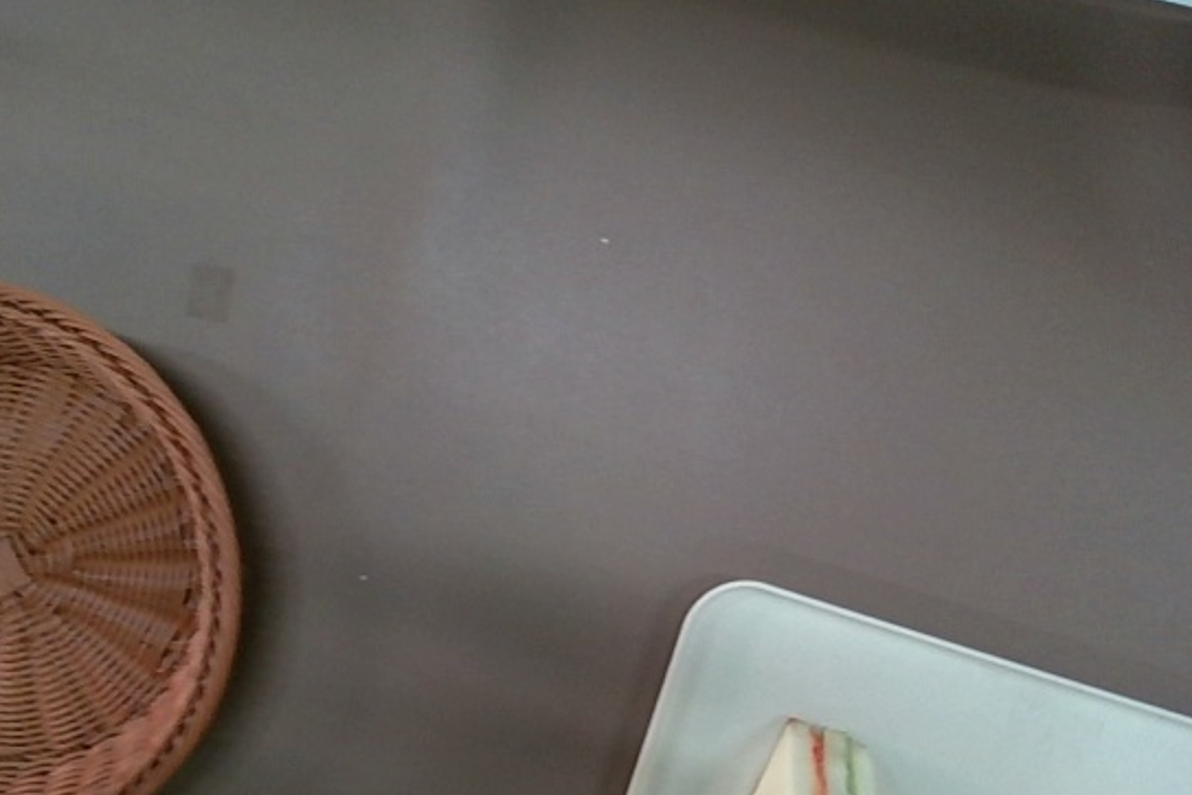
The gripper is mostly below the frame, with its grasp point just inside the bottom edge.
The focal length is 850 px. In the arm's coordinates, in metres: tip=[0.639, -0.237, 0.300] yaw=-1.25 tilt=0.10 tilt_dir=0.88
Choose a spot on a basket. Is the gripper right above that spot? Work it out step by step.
Basket: pixel (27, 569)
Where the gripper would land: (561, 566)
Error right in the image ~ -0.291 m
Error up in the image ~ 0.003 m
Image right, in the arm's axes = (cos(yaw), sin(yaw)) = (cos(-1.25), sin(-1.25)) = (0.315, -0.949)
Image up, in the arm's axes = (-sin(yaw), cos(yaw)) = (0.949, 0.315)
Move = error right * image right + error up * image up = -0.291 * (0.315, -0.949) + 0.003 * (0.949, 0.315) = (-0.089, 0.277) m
Target = tip + move = (0.639, -0.237) + (-0.089, 0.277) = (0.550, 0.040) m
Length of the move = sqrt((-0.089)**2 + 0.277**2) = 0.291 m
Lined up (within 0.02 m)? 0.291 >= 0.02, so no
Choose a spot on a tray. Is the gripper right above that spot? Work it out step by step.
Tray: pixel (993, 736)
Where the gripper would land: (561, 566)
Error right in the image ~ 0.229 m
Error up in the image ~ -0.093 m
Image right, in the arm's axes = (cos(yaw), sin(yaw)) = (cos(-1.25), sin(-1.25)) = (0.315, -0.949)
Image up, in the arm's axes = (-sin(yaw), cos(yaw)) = (0.949, 0.315)
Move = error right * image right + error up * image up = 0.229 * (0.315, -0.949) + (-0.093) * (0.949, 0.315) = (-0.016, -0.247) m
Target = tip + move = (0.639, -0.237) + (-0.016, -0.247) = (0.623, -0.484) m
Length of the move = sqrt((-0.016)**2 + (-0.247)**2) = 0.248 m
Lined up (within 0.02 m)? 0.248 >= 0.02, so no
